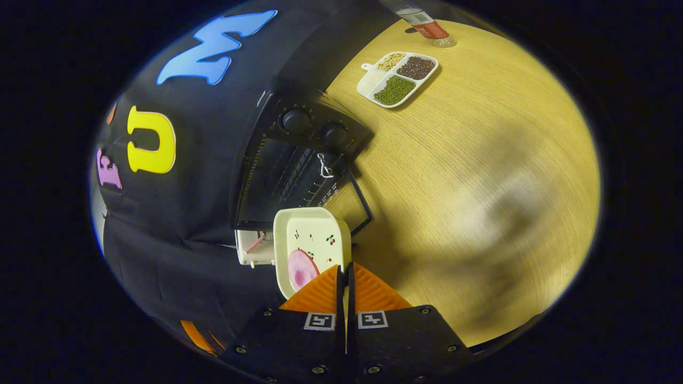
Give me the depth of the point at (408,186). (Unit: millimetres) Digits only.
222

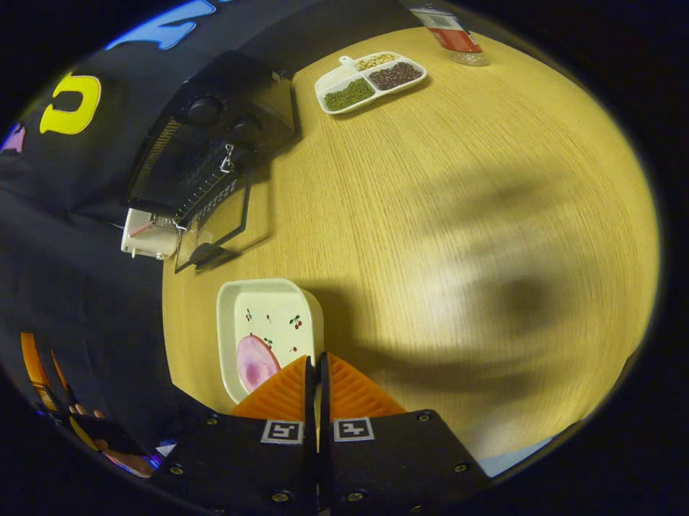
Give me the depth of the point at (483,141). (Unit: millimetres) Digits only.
147

